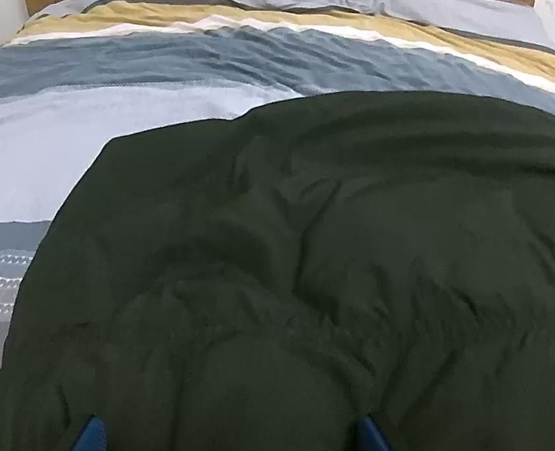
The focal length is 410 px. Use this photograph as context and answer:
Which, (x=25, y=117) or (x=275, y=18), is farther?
(x=275, y=18)

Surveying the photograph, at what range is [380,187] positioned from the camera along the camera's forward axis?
18.2 centimetres

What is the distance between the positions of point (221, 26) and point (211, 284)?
79.0cm

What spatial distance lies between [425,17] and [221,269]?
3.602 feet

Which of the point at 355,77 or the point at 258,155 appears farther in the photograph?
the point at 355,77

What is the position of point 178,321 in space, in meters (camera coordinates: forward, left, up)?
(0.139, 0.036, -0.034)

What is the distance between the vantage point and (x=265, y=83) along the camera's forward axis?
1.845ft

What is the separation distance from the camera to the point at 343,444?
4.03 inches

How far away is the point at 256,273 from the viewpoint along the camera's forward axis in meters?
0.155

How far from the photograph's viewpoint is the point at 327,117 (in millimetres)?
216

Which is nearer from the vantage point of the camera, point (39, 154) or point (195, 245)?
point (195, 245)

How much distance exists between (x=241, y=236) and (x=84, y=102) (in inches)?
18.63

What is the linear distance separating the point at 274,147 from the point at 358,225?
0.068 meters

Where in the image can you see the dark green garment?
(369,294)

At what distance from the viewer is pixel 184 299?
0.147 meters

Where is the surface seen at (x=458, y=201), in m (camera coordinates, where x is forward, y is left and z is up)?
(0.177, -0.084, 0.014)

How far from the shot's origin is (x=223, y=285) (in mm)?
152

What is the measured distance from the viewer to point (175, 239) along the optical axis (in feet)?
0.553
